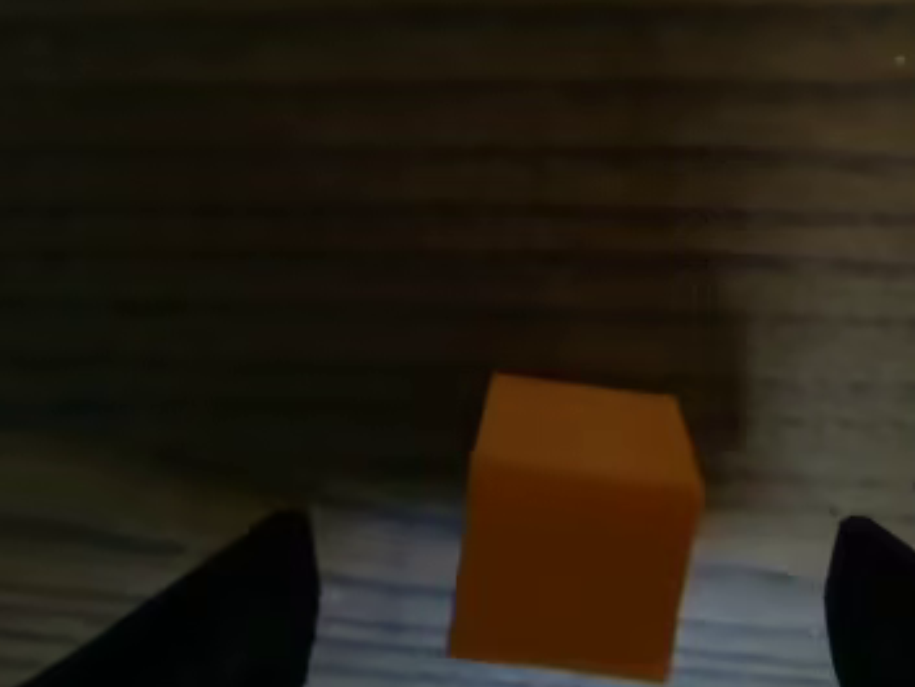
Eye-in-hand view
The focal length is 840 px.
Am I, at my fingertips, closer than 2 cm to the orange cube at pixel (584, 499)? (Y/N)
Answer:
Y
